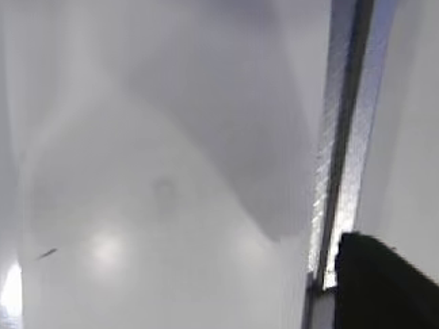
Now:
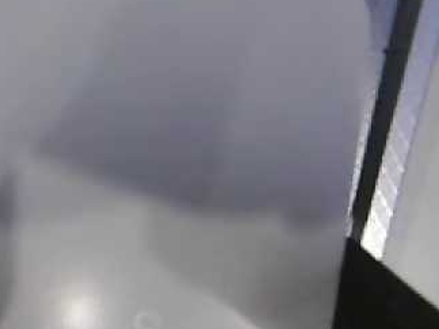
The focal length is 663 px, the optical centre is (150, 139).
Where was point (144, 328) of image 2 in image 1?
[157, 197]
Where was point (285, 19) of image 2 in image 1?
out of view
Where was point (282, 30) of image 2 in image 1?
out of view
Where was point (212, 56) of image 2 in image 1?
out of view
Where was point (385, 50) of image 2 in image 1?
out of view
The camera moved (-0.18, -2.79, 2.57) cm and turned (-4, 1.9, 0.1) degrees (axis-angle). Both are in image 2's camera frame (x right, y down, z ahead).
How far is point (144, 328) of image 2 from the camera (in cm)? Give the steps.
In image 1: (157, 197)
Lens distortion: small
Without the rotation = (157, 197) rotated by (4, -1.9, -0.1) degrees = (135, 151)
Disparity in y = 151 - 328 = -177 px
Pixels from centre = 151 - 139 = 12 px
Depth = (focal length * move down - pixels from centre * move ahead) / disparity = (663 * (-2.79) - 12 * 2.57) / (-177) = (-1849.77 - 30.84) / (-177) = -1880.61 / (-177) = 10.6 cm
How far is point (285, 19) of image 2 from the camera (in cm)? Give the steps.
In image 1: out of view, so can't triangulate
Depth by eye ~ 9.2 cm
